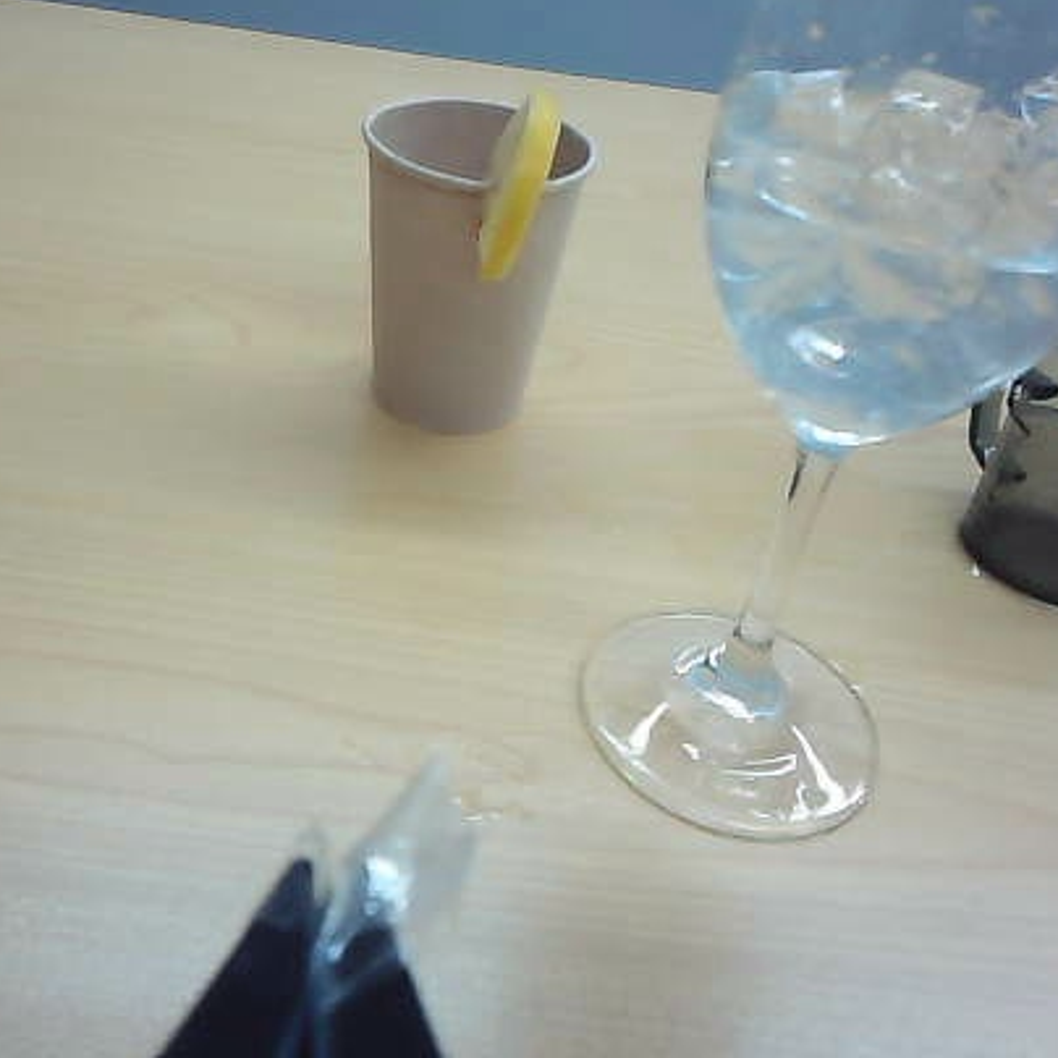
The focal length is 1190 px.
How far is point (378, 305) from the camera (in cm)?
38.6
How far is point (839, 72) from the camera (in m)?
0.201
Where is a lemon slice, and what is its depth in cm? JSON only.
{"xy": [519, 161], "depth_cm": 30.8}
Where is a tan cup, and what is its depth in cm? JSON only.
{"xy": [456, 336], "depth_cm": 37.0}
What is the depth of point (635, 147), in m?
0.654
